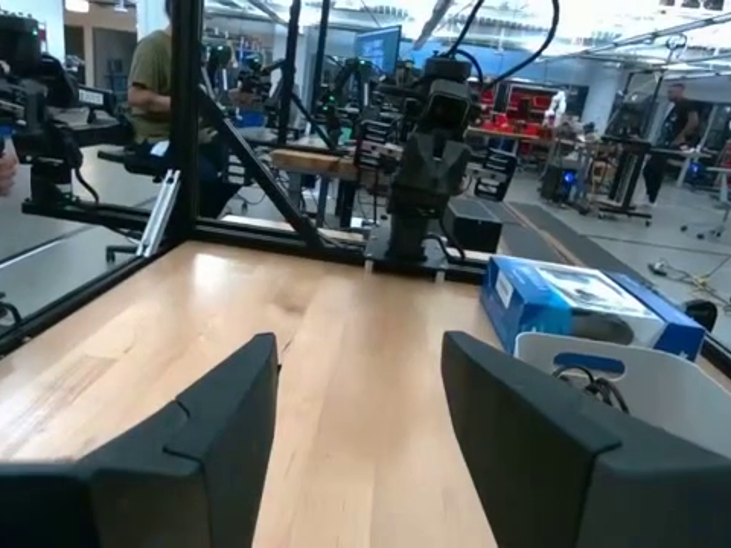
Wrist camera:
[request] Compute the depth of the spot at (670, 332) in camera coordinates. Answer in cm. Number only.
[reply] 55.1
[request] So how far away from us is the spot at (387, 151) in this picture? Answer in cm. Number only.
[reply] 72.0
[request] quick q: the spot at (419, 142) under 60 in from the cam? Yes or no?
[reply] yes
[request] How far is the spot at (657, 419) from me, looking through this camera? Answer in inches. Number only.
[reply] 17.1
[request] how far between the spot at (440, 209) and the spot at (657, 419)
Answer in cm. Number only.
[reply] 41.0
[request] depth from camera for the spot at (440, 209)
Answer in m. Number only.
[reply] 0.753
